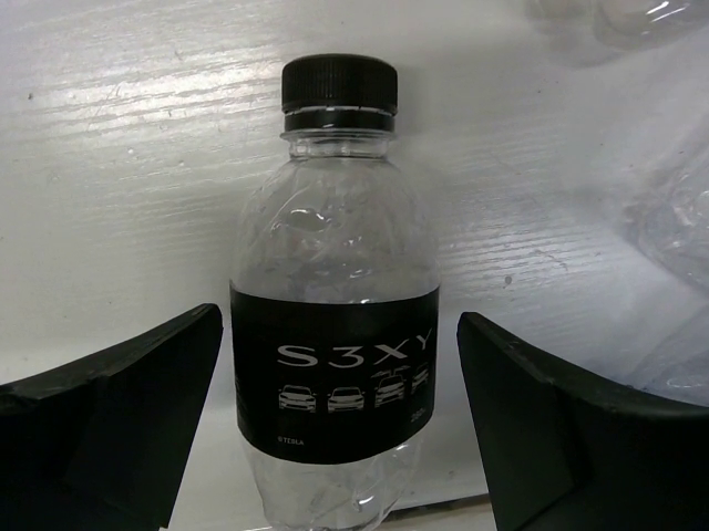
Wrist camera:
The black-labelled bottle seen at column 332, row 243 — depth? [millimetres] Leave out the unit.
109
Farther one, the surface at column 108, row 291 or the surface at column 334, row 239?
surface at column 108, row 291
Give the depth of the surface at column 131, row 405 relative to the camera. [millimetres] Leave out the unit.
92
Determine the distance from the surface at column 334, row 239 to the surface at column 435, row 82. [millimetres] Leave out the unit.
69
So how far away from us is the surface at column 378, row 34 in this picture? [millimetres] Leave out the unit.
134
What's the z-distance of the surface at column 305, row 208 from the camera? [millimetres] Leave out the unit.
112
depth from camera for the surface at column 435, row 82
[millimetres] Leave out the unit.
140
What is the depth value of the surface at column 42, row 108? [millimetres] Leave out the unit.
134
